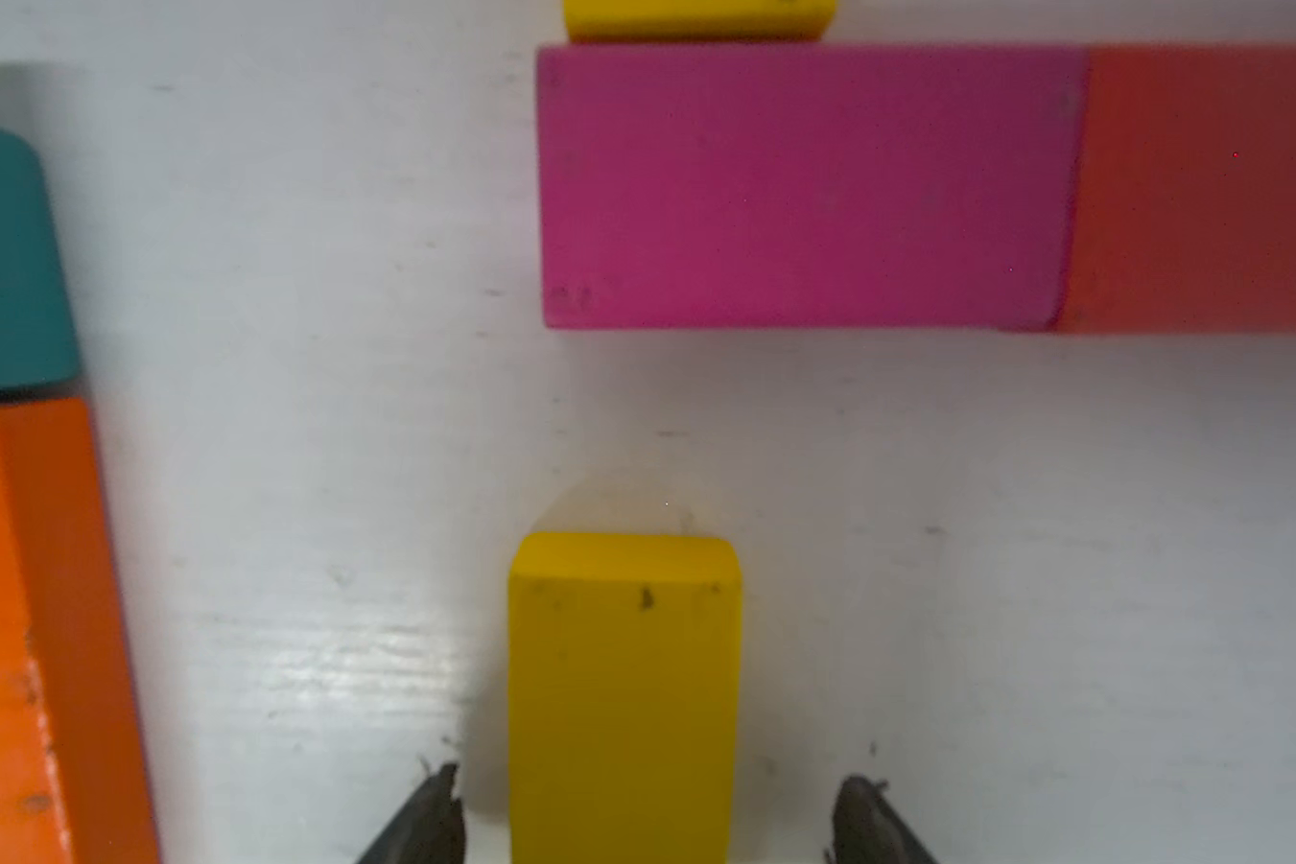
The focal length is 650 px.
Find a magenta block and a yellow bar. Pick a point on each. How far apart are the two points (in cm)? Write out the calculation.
Magenta block: pixel (773, 187), depth ≈ 7.3 cm
Yellow bar: pixel (620, 606), depth ≈ 8.2 cm
Offset in the image plane ≈ 5.0 cm
Depth offset = 8.2 - 7.3 = 0.9 cm
Straight-line distance = √(offset in the image plane² + depth offset²) = √(5.0² + 0.9²) = 5.1 cm
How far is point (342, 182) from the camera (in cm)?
8.6
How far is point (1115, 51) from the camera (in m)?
0.071
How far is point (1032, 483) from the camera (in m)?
0.095
